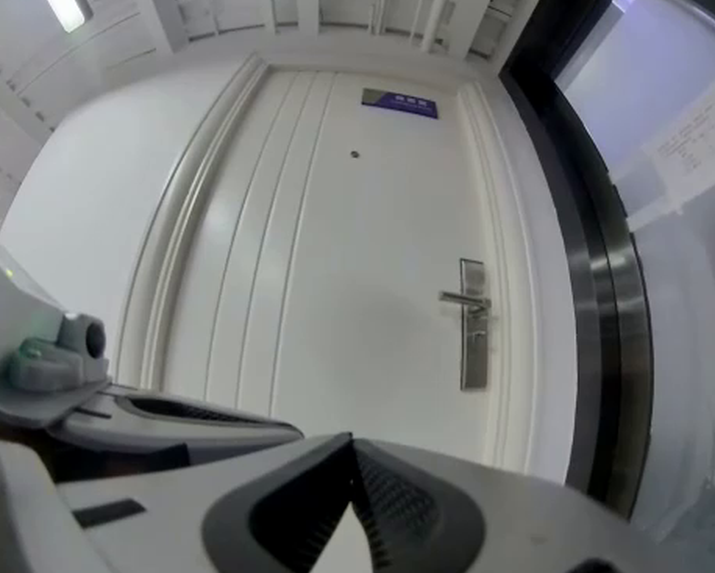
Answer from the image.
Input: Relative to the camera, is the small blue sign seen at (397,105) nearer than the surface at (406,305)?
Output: No.
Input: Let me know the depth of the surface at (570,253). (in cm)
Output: 58.4 centimetres.
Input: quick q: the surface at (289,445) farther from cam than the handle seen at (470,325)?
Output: No.
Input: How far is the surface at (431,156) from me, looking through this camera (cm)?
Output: 68.1 centimetres.
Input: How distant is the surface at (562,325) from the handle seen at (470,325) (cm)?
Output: 29.8 centimetres.
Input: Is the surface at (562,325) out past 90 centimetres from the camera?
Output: No.
